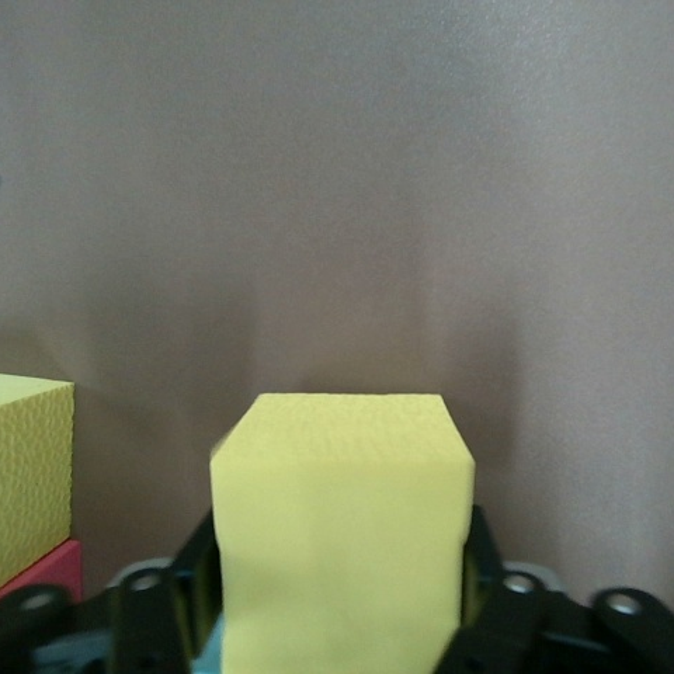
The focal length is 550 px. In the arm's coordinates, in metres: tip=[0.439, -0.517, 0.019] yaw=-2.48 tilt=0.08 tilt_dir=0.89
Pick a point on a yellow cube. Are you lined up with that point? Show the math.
Yellow cube: pixel (343, 541)
Where the gripper would land: (346, 548)
Gap right in the image ≈ 0.005 m
Gap up in the image ≈ 0.020 m
Image right, in the arm's axes = (cos(yaw), sin(yaw)) = (cos(-2.48), sin(-2.48)) = (-0.789, -0.614)
Image up, in the arm's axes = (-sin(yaw), cos(yaw)) = (0.614, -0.789)
Move = gap right × image right + gap up × image up = 0.005 × (-0.789, -0.614) + 0.020 × (0.614, -0.789) = (0.008, -0.019) m
New position = tip + move = (0.439, -0.517) + (0.008, -0.019) = (0.447, -0.536) m
Distance to move = √(0.008² + (-0.019)²) = 0.021 m
Lined up (within 0.02 m)? 0.021 ≥ 0.02, so no
